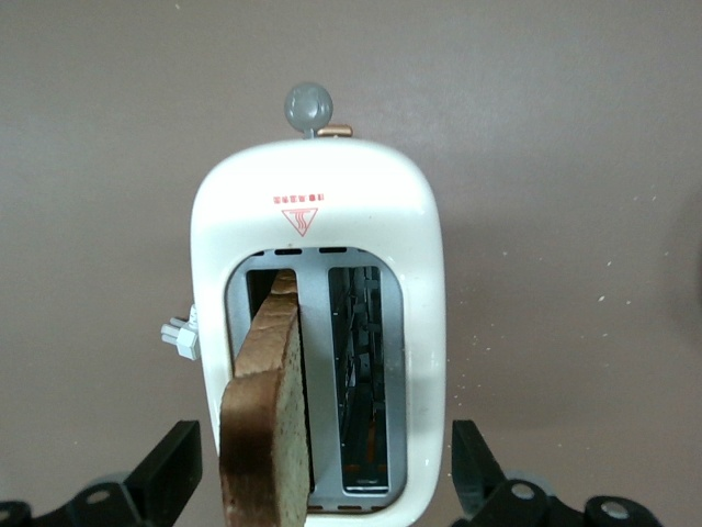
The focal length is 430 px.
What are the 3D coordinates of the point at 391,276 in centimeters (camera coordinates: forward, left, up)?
(20.3, -1.7, -0.4)

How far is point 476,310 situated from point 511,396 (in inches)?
3.51

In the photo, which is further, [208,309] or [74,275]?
[74,275]

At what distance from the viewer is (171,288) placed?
0.387m

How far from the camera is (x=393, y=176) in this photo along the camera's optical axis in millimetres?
194

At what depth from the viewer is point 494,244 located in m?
0.355

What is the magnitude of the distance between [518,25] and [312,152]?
0.752 feet

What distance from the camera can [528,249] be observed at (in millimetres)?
354

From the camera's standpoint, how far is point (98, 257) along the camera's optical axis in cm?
38.6

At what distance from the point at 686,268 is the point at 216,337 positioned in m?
0.369

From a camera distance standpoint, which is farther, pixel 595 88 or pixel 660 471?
pixel 660 471

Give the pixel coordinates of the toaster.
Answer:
[318, 220]

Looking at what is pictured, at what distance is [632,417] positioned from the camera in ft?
1.240

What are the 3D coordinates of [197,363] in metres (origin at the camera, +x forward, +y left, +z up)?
(0.402, 0.149, -0.090)

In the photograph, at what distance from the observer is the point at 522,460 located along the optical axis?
0.395 m

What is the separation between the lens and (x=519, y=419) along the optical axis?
0.387m

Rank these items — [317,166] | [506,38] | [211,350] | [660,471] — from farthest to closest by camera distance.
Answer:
[660,471], [506,38], [211,350], [317,166]

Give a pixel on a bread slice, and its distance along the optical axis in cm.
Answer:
(267,424), 15.2 cm

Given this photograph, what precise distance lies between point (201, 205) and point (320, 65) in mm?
192
